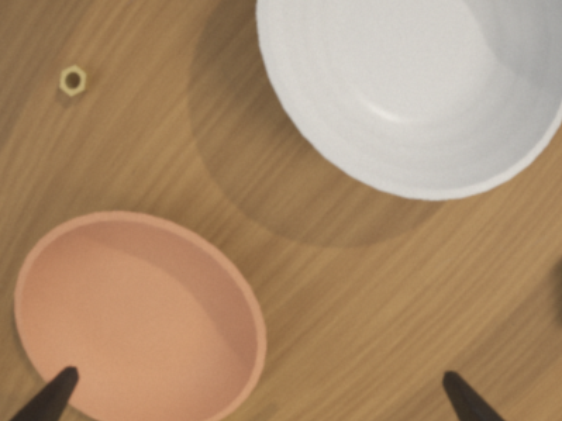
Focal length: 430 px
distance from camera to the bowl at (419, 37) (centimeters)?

Close to 13.6 cm.

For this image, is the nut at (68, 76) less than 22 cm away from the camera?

yep

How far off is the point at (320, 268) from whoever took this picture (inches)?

I'd say 6.4 in.

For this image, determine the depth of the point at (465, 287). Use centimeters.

16.8 cm or so.

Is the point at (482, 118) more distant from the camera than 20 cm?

nope

